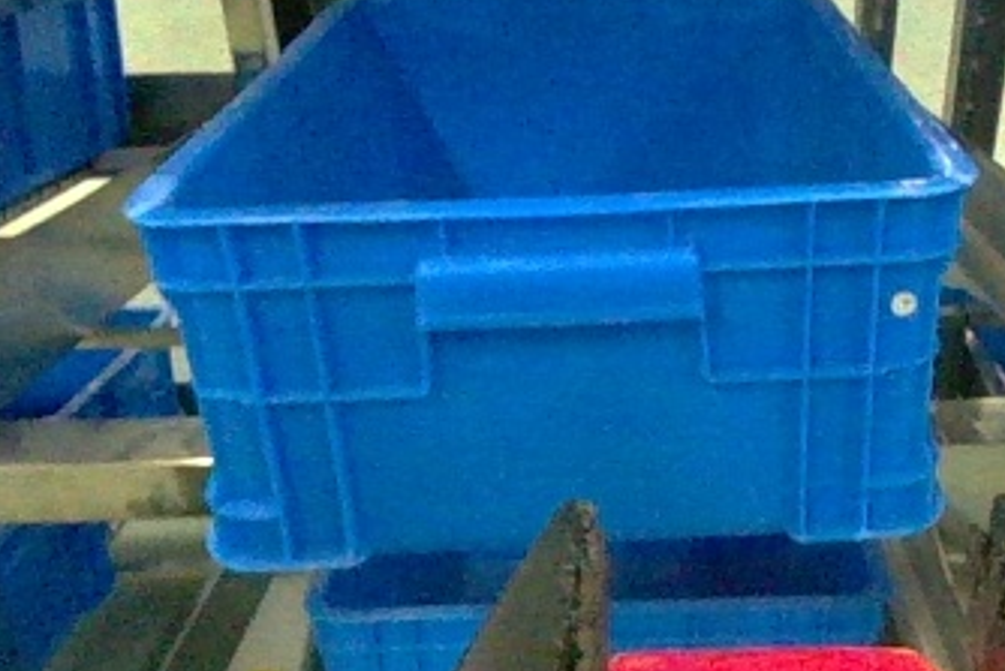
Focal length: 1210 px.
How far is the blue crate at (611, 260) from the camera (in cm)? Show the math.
Actual size ≈ 30.2 cm
Edges: (161, 284), (955, 242)
Size in the image = √((955 - 161)² + (284 - 242)²) = 795 px
Distance from the camera = focal length × actual size / size in the image = 1210 × 30.2 / 795 = 46.0 cm
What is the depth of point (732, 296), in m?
0.468
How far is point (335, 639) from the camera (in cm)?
86.6
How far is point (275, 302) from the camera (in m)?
0.457
